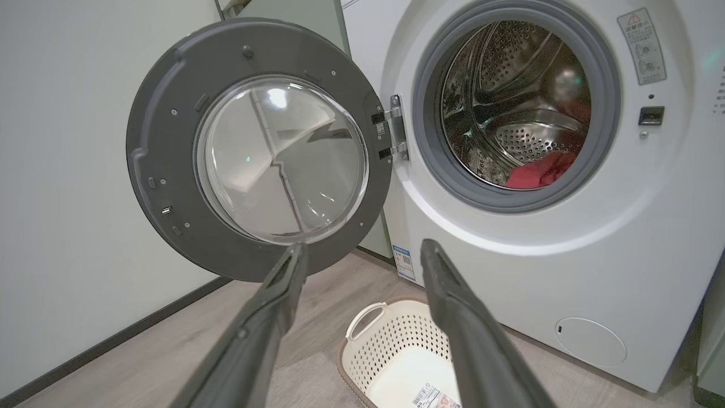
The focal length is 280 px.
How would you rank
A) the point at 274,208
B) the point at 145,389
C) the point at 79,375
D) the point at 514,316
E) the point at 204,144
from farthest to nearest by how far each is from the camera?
the point at 79,375, the point at 145,389, the point at 514,316, the point at 274,208, the point at 204,144

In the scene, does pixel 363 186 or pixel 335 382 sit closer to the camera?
pixel 363 186

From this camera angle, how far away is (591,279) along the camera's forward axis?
44.1cm

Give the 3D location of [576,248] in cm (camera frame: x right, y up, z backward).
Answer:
(34.5, -7.2, -43.6)

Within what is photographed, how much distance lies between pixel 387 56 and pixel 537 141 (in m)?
0.487

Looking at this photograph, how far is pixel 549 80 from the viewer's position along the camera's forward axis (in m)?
0.652

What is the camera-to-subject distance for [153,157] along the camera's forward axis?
40.2 centimetres

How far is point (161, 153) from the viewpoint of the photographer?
405 mm

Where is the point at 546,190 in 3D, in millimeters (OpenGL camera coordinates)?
(303, 22, -449)

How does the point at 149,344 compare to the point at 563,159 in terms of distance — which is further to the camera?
the point at 149,344

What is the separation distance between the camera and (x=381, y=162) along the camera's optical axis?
608 mm

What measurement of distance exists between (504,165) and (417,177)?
0.310 m

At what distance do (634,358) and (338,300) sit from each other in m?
0.698

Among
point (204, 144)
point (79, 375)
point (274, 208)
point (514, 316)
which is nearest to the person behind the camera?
point (204, 144)

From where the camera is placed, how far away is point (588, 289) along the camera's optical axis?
45.2 cm

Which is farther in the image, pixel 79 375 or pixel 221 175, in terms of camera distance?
pixel 79 375

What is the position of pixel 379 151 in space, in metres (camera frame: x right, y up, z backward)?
(0.038, 0.112, -0.602)

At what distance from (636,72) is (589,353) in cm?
49.2

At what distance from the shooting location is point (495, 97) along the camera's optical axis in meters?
0.750

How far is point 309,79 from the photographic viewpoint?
0.467 m

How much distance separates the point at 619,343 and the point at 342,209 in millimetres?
542

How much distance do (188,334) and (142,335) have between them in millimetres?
219

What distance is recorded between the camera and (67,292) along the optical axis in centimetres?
86.1
